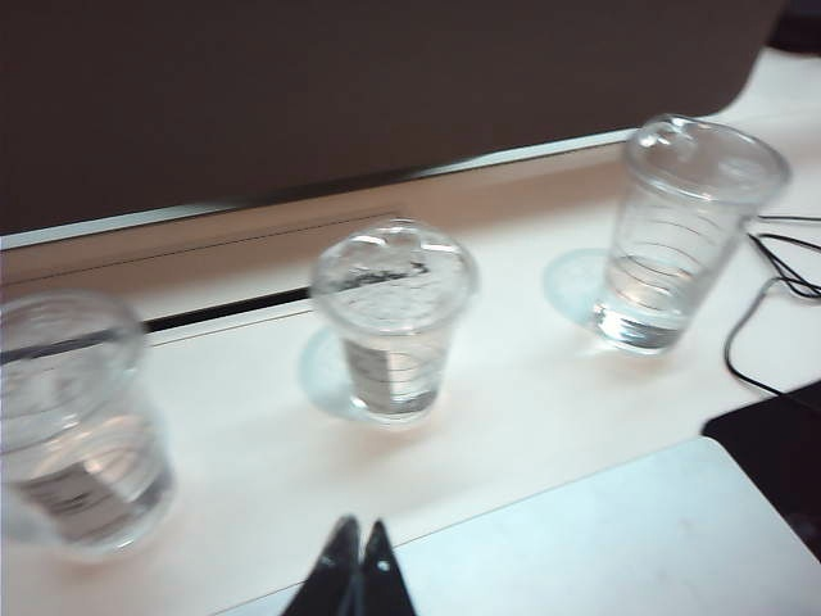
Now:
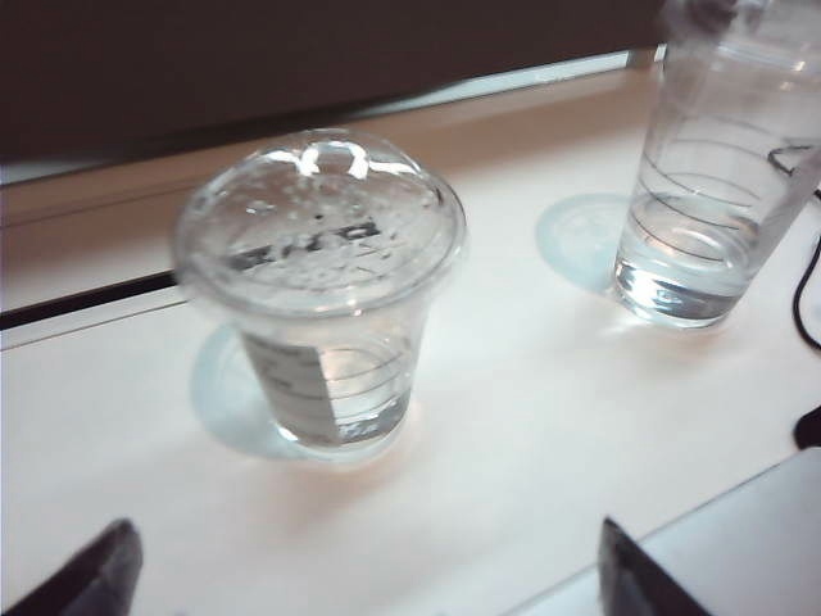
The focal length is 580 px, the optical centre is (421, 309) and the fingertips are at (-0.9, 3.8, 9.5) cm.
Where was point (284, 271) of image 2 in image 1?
[369, 306]
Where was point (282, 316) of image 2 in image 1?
[367, 332]
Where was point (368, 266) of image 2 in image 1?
[419, 307]
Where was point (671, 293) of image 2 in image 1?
[633, 328]
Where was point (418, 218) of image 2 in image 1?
[451, 279]
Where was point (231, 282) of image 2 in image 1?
[339, 310]
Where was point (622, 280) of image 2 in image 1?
[599, 317]
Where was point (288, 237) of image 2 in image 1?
[374, 287]
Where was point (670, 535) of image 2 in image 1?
[592, 480]
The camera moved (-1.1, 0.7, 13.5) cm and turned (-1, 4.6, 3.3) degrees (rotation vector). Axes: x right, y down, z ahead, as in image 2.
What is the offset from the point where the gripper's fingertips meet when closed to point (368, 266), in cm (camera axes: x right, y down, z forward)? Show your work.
Match in image 1: (419, 307)
Lens distortion: small
With the camera's turn undone = (419, 307) rotated by (1, -4.6, -3.3) degrees = (372, 298)
Disparity in y = 298 − 266 = 32 px
Pixels from centre = 298 − 309 = -11 px
Depth = (focal length × move down − pixels from centre × move ahead) ÷ disparity = (580 × 0.7 − (-11) × 13.5) ÷ 32 = (406 − (-148.5)) ÷ 32 = 554.5 ÷ 32 = 17.3 cm
Right of the camera = (x − centre x) × depth ÷ focal length = (368 − 421) × 17.3 ÷ 580 = -1.6 cm
Down from the camera = (y − centre y) × depth ÷ focal length = (266 − 309) × 17.3 ÷ 580 = -1.3 cm
From the fingertips = (right, down, depth) − fingertips = (-1.6, -1.3, 17.3) − (-0.9, 3.8, 9.5) = (-0.7, -5.1, 7.8) cm
Would closing now pinch that exact spot? no
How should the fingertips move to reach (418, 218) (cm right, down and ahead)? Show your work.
Match in image 1: (451, 279)
Lens distortion: small
With the camera's turn undone = (451, 279) rotated by (1, -4.6, -3.3) degrees = (402, 269)
Disparity in y = 269 − 218 = 51 px
Pixels from centre = 269 − 309 = -40 px
Depth = (focal length × move down − pixels from centre × move ahead) ÷ disparity = (580 × 0.7 − (-40) × 13.5) ÷ 51 = (406 − (-540)) ÷ 51 = 946 ÷ 51 = 18.5 cm
Right of the camera = (x − centre x) × depth ÷ focal length = (418 − 421) × 18.5 ÷ 580 = -0.1 cm
Down from the camera = (y − centre y) × depth ÷ focal length = (218 − 309) × 18.5 ÷ 580 = -2.9 cm
From the fingertips = (right, down, depth) − fingertips = (-0.1, -2.9, 18.5) − (-0.9, 3.8, 9.5) = (0.8, -6.7, 9.0) cm
Would closing now pinch that exact spot? no
